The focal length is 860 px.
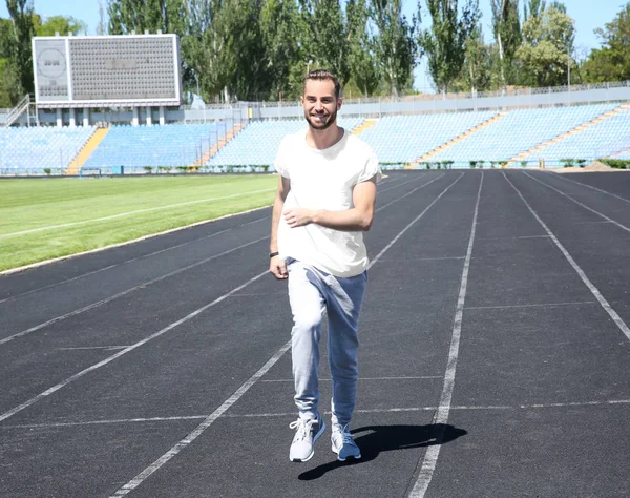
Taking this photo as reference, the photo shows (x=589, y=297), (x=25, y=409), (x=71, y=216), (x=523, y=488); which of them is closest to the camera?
(x=523, y=488)

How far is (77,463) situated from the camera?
500cm

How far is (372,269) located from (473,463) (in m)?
8.50

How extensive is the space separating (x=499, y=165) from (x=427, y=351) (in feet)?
192

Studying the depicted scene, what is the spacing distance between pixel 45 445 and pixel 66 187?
44.3 m

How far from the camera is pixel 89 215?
26188 millimetres

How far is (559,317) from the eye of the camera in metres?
8.81

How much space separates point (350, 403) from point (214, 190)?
36460mm

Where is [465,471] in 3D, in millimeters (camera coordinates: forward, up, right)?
(4637, -1191, 808)

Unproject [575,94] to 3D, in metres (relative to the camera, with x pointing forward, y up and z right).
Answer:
(71.31, 12.77, 21.51)

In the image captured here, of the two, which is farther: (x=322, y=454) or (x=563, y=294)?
(x=563, y=294)

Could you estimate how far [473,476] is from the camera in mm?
4555

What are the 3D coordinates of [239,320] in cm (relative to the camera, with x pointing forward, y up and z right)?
(938, -78, -81)

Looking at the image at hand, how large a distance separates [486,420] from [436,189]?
31720mm

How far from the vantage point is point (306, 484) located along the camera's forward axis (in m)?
4.53

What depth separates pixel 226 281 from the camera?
41.2 feet

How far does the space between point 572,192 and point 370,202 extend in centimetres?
2825

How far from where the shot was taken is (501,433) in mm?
5258

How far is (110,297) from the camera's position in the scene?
1128 cm

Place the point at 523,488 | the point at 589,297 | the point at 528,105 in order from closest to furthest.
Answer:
the point at 523,488
the point at 589,297
the point at 528,105

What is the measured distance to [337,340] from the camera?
484cm

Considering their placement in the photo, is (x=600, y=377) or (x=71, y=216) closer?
(x=600, y=377)

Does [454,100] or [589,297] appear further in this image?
[454,100]
